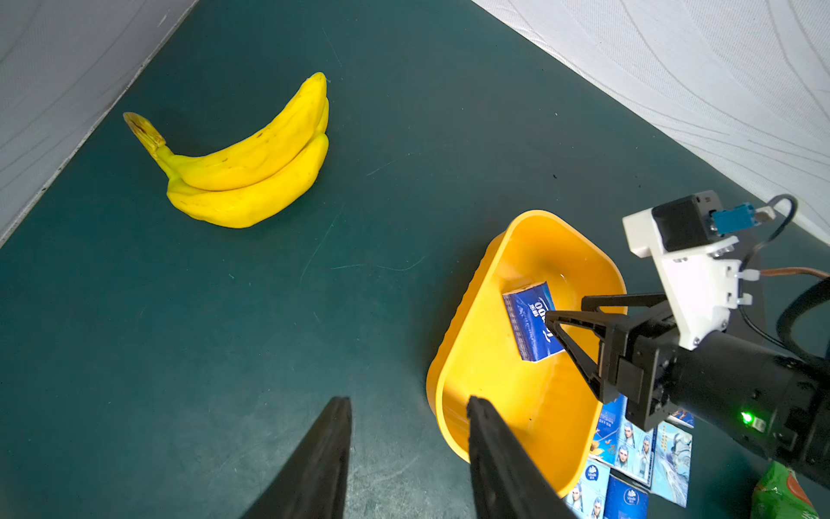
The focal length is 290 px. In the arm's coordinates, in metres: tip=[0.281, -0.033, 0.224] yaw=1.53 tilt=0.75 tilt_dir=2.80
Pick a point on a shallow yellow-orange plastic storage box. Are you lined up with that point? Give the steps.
Shallow yellow-orange plastic storage box: pixel (540, 395)
Going straight down, the gripper lands at: (355, 358)
Error right in the image ~ 0.213 m
Error up in the image ~ -0.042 m
Image right, in the arm's axes = (cos(yaw), sin(yaw)) = (cos(1.53), sin(1.53)) = (0.041, 0.999)
Image up, in the arm's axes = (-sin(yaw), cos(yaw)) = (-0.999, 0.041)
Move = error right * image right + error up * image up = 0.213 * (0.041, 0.999) + (-0.042) * (-0.999, 0.041) = (0.051, 0.211) m
New position = tip + move = (0.281, -0.033) + (0.051, 0.211) = (0.332, 0.178) m
Distance to move = sqrt(0.051**2 + 0.211**2) = 0.217 m
Lined up (within 0.02 m)? 0.217 >= 0.02, so no
